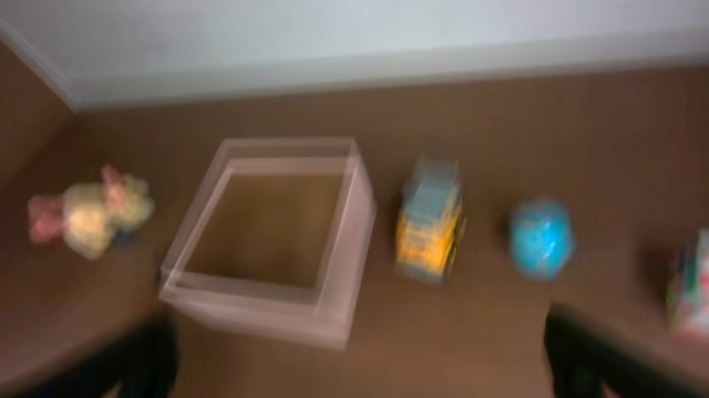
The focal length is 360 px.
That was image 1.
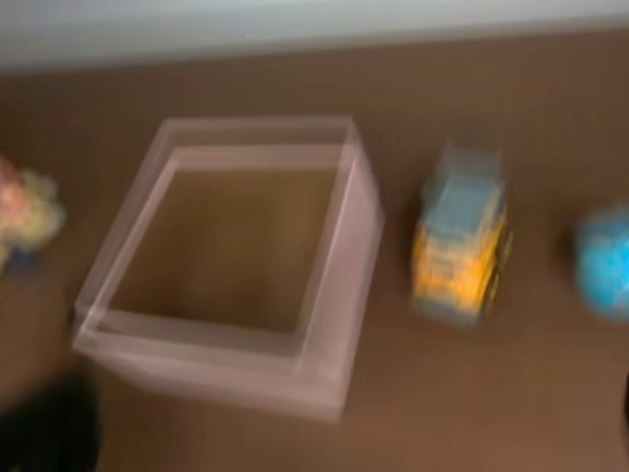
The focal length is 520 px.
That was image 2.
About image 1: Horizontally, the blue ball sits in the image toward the right.
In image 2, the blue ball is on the right.
